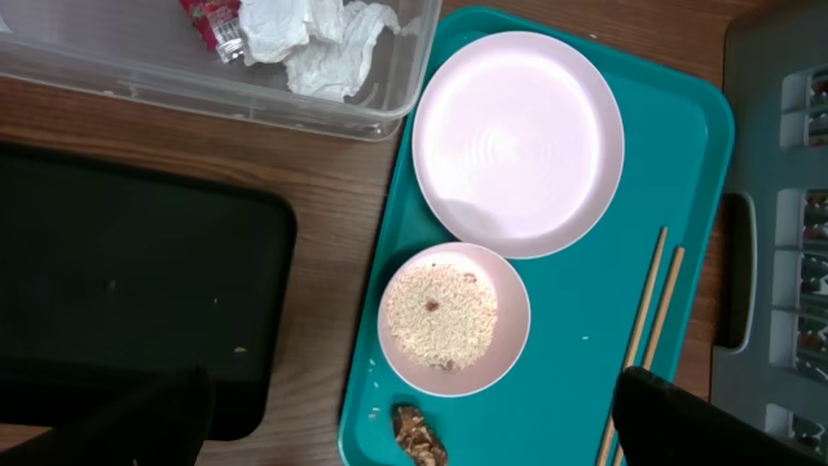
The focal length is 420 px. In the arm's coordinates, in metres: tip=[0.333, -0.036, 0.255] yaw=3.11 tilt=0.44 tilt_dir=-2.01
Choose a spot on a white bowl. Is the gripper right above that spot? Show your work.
White bowl: pixel (437, 382)
Where the gripper would land: (355, 258)
Error right in the image ≈ 0.065 m
Error up in the image ≈ -0.098 m
Image right, in the arm's axes = (cos(yaw), sin(yaw)) = (cos(3.11), sin(3.11)) = (-1.000, 0.032)
Image up, in the arm's axes = (-sin(yaw), cos(yaw)) = (-0.032, -1.000)
Move = error right × image right + error up × image up = 0.065 × (-1.000, 0.032) + (-0.098) × (-0.032, -1.000) = (-0.062, 0.100) m
Goal = tip + move = (0.333, -0.036) + (-0.062, 0.100) = (0.271, 0.064) m
Length of the move = √((-0.062)² + 0.100²) = 0.118 m
Lined up (within 0.02 m)? 0.118 ≥ 0.02, so no
